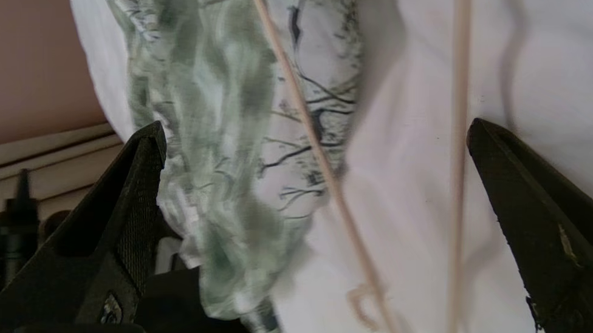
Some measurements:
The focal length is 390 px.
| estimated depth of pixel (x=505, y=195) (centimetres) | 9 |
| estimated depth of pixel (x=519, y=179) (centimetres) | 9 |
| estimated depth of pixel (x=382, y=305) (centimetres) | 19 |
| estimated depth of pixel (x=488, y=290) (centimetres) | 13 |
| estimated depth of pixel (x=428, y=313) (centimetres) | 16 |
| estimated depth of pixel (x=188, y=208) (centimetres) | 39 |
